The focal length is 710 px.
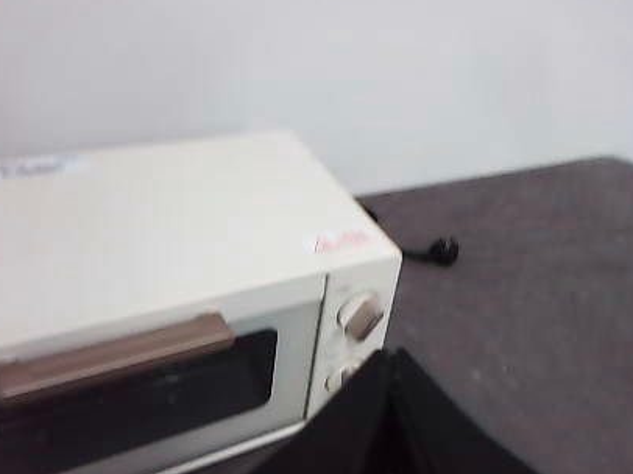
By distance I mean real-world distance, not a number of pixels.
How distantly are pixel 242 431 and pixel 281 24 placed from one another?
0.446 meters

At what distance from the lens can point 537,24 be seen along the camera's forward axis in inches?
37.11

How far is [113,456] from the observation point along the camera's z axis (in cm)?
52.9

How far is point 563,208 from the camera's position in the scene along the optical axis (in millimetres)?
1009

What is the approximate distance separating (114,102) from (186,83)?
3.01 inches

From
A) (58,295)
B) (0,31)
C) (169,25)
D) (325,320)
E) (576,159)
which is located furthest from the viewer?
(576,159)

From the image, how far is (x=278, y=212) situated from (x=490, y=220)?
1.601ft

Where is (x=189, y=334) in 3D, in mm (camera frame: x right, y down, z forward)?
(-80, 62, 460)

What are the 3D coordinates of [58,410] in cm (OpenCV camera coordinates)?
(-16.5, 11.2, 47.9)

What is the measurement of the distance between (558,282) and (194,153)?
49.0cm

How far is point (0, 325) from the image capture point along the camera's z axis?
1.428 ft

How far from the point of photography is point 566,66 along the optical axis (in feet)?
3.319

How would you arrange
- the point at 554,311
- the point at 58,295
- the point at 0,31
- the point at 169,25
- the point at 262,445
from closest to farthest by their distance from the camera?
the point at 58,295, the point at 262,445, the point at 0,31, the point at 169,25, the point at 554,311

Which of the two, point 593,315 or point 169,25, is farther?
point 593,315

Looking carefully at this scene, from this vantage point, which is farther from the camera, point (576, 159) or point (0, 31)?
point (576, 159)

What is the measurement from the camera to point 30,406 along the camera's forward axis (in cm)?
46.5

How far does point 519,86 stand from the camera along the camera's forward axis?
99.8cm

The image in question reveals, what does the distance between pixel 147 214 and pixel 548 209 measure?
0.652 meters

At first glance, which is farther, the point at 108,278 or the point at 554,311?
the point at 554,311

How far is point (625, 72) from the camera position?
107.5 cm

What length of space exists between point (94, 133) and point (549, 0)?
60.3 cm

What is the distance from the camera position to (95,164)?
589 mm

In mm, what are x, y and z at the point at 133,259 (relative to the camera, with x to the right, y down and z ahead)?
(-123, 15, 496)
